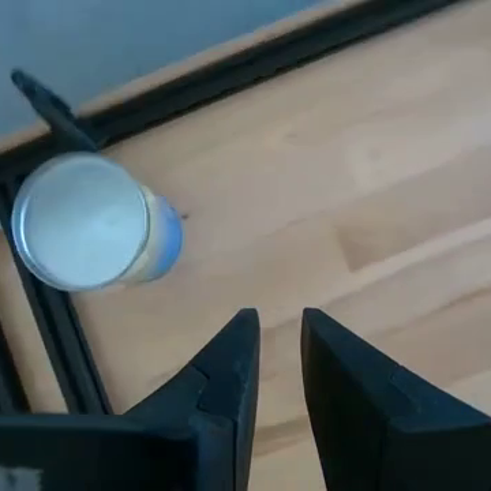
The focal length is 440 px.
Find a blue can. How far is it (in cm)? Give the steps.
Pixel: (90, 224)
Edges: (87, 151), (106, 286)
Apparent size = √((106 - 87)² + (286 - 151)²) = 136 px
Physical size ≈ 6.9 cm
Distance from the camera = focal length × physical size / apparent size = 440 × 6.9 / 136 = 22.3 cm
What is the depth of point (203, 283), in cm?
30.9
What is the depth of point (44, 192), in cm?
22.1
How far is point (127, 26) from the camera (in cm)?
116.7
